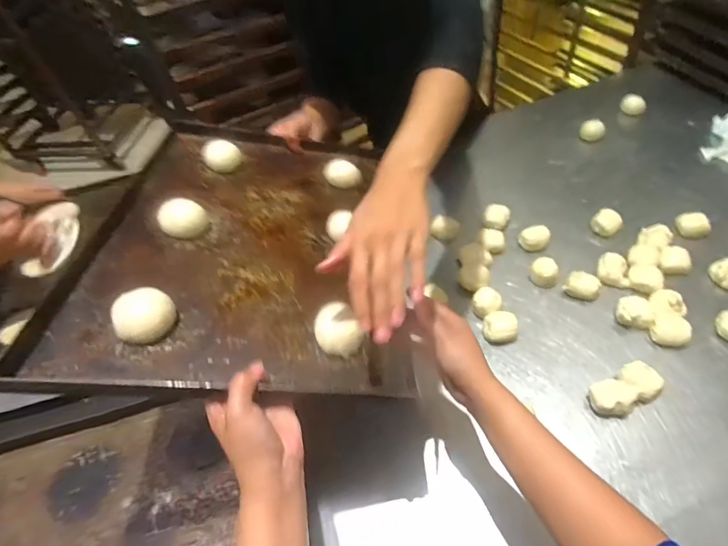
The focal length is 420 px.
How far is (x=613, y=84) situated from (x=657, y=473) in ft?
3.56

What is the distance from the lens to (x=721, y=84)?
1203 mm

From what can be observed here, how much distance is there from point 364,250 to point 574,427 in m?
0.46

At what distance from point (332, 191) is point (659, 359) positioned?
2.046ft

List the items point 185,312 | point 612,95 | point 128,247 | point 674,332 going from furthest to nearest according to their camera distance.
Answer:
point 612,95, point 674,332, point 128,247, point 185,312

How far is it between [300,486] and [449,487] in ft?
0.98

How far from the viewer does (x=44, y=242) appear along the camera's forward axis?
0.79 metres

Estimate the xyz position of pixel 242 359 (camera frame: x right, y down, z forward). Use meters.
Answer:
(-0.127, 0.093, 0.462)

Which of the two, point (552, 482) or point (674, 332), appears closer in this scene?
point (552, 482)

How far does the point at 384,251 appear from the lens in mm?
397

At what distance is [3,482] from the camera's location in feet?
2.16

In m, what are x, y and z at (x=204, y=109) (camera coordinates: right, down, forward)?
(-0.466, -0.485, 1.303)

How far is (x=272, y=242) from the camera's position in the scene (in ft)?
2.02

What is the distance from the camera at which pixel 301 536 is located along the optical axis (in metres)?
0.37

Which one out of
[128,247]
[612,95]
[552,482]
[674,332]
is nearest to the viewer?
[552,482]

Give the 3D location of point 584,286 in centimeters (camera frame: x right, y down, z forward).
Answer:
(41.1, 2.5, 74.3)

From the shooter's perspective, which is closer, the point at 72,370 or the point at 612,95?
the point at 72,370

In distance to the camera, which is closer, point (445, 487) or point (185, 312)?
point (185, 312)

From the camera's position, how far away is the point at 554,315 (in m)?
0.75

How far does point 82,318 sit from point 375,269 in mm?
322

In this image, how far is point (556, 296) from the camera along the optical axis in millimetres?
780

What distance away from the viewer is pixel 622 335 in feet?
2.30
